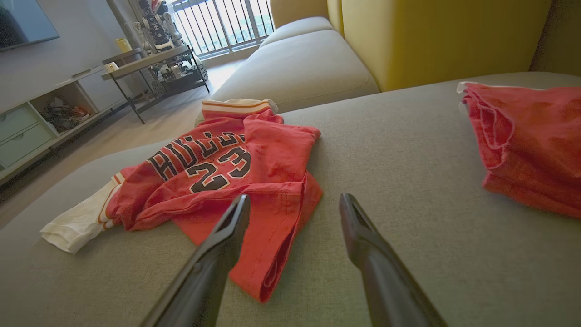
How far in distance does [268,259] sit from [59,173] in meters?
2.262

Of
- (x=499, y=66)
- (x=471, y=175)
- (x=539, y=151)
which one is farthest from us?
(x=499, y=66)

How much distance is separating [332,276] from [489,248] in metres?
0.113

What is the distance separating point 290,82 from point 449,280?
0.620 metres

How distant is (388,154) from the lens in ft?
0.827

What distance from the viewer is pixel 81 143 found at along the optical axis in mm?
2099

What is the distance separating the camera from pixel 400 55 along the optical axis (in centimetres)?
51.8

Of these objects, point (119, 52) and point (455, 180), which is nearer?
point (455, 180)

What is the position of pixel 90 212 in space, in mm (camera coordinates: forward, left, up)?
(317, 291, -44)

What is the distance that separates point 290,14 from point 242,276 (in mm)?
2955

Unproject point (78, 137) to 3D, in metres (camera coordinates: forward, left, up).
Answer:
(2.307, 2.256, 0.476)

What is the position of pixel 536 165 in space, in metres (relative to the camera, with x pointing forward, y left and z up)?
(0.154, -0.177, 0.012)

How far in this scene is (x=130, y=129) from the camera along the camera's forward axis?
2022mm

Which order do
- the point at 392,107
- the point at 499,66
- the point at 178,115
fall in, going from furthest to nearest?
the point at 178,115, the point at 499,66, the point at 392,107

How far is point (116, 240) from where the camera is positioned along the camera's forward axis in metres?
0.258

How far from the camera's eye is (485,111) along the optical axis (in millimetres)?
199

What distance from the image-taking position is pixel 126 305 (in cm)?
19.6

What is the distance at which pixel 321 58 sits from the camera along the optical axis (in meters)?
0.784

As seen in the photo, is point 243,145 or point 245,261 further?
point 243,145

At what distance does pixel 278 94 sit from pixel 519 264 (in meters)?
0.599

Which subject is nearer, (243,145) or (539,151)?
(539,151)

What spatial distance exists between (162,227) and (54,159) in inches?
103.57

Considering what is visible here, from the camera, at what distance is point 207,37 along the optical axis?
361.2 centimetres
